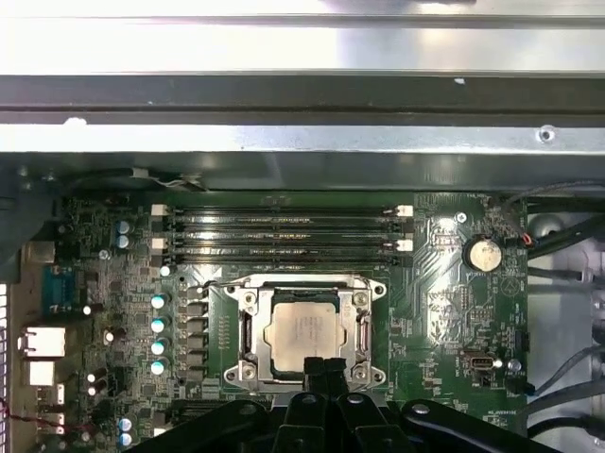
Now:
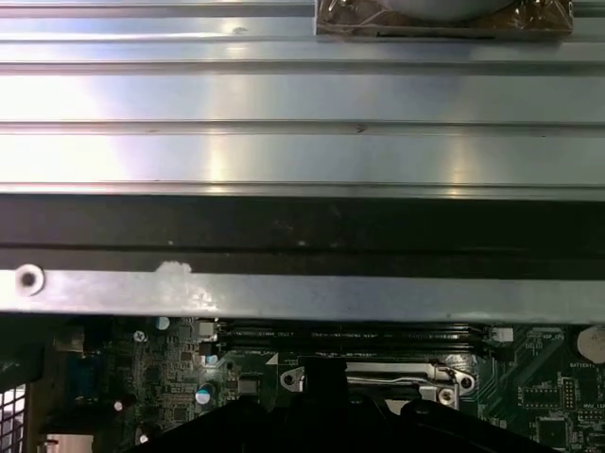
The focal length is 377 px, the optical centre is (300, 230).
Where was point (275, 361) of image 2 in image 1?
[219, 274]
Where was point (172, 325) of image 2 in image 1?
[131, 244]
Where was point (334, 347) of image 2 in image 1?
[268, 260]
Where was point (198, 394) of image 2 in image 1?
[153, 300]
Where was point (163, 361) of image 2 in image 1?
[124, 276]
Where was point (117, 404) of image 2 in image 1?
[86, 308]
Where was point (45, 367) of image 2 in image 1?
[23, 275]
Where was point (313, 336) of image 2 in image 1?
[251, 252]
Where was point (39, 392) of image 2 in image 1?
[18, 293]
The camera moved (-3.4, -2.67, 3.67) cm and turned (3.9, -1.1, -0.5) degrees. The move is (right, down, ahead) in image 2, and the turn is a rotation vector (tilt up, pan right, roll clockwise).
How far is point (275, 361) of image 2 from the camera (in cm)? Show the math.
In image 1: (219, 274)
Lens distortion: small
Corrected for the turn = (219, 274) rotated by (-3.9, 1.1, 0.5) degrees = (225, 299)
Shift in y = 299 - 361 = -62 px
Pixels from centre = 299 - 230 = 69 px
Depth = (focal length * move down - pixels from centre * move ahead) / shift = (377 * (-2.67) - 69 * 3.67) / (-62) = (-1006.59 - 253.23) / (-62) = -1259.82 / (-62) = 20.3 cm
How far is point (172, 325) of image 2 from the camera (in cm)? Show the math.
In image 1: (131, 244)
Lens distortion: small
Corrected for the turn = (131, 244) rotated by (-3.9, 1.1, 0.5) degrees = (139, 268)
Shift in y = 268 - 325 = -57 px
Pixels from centre = 268 - 230 = 38 px
Depth = (focal length * move down - pixels from centre * move ahead) / shift = (377 * (-2.67) - 38 * 3.67) / (-57) = (-1006.59 - 139.46) / (-57) = -1146.05 / (-57) = 20.1 cm
